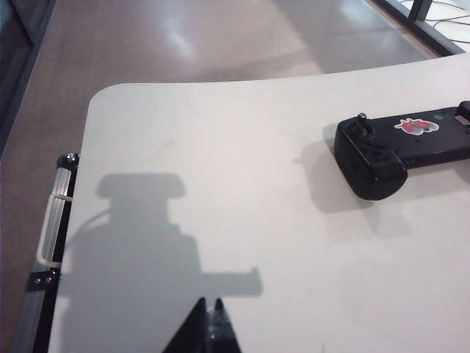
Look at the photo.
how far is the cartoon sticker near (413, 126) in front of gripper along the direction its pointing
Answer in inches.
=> 12.5 in
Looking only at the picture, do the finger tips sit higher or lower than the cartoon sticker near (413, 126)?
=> lower
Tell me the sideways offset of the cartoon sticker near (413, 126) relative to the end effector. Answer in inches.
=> right by 8.4 in
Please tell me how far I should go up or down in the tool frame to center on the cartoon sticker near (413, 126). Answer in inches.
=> down by 2.5 in
